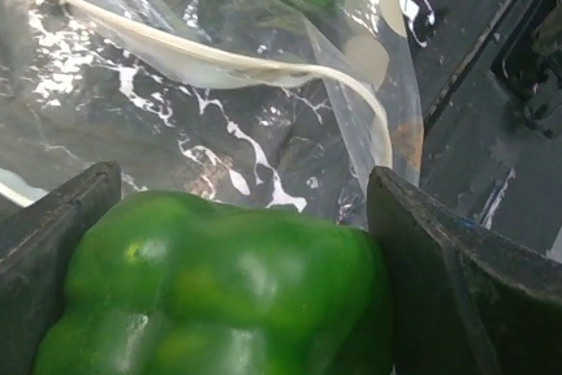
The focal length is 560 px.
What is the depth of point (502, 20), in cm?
39.7
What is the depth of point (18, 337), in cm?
8.3
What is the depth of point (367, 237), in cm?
10.9
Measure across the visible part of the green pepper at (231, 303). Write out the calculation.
True size ≈ 5.8 cm
Edges: (66, 303), (389, 303)
Apparent size = 389 − 66 = 323 px
